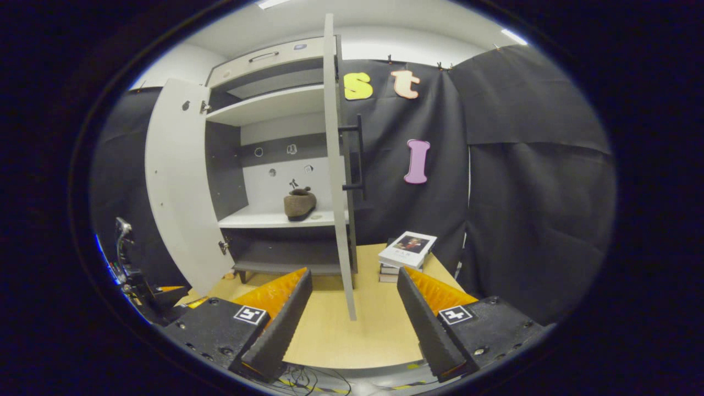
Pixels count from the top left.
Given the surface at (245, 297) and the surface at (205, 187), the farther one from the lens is the surface at (205, 187).
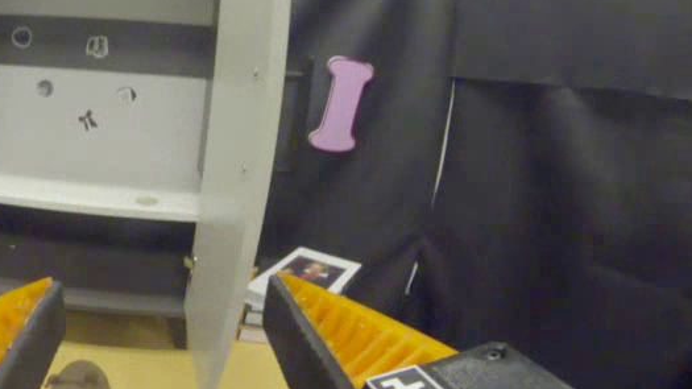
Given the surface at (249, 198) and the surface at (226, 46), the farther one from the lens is the surface at (226, 46).
